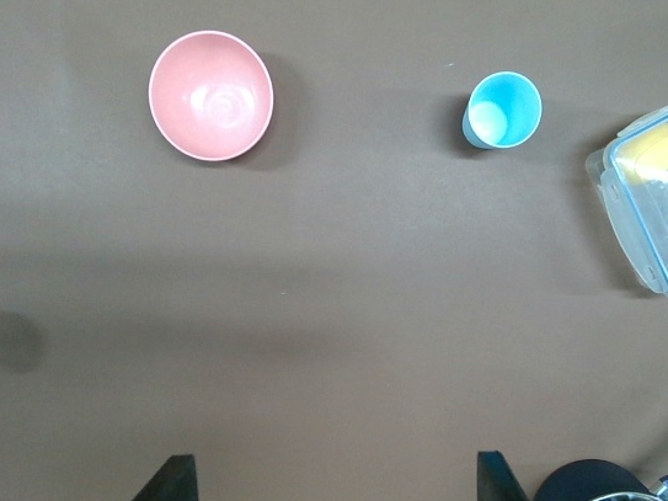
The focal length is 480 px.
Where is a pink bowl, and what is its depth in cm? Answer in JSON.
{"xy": [210, 85], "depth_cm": 54.0}
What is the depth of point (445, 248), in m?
0.584
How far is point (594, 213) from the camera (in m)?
0.579
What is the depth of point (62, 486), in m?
0.629
